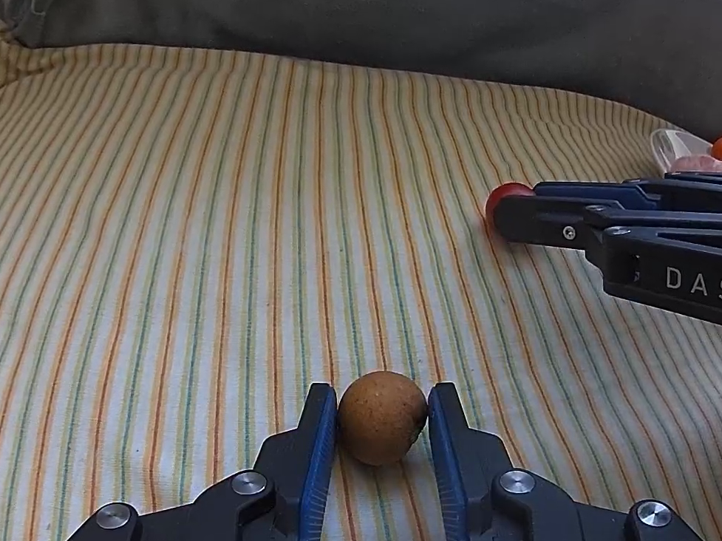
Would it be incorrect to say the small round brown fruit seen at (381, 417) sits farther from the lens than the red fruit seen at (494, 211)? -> yes
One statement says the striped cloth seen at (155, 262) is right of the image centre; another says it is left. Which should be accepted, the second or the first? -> the second
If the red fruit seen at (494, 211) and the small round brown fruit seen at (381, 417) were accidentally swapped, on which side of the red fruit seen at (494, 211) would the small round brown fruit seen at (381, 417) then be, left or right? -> right
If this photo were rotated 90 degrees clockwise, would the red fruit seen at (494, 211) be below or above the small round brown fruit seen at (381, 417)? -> below
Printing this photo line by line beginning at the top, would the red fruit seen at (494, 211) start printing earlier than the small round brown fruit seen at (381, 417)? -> yes
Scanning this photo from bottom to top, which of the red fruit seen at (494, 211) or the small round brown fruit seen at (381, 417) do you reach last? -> the red fruit
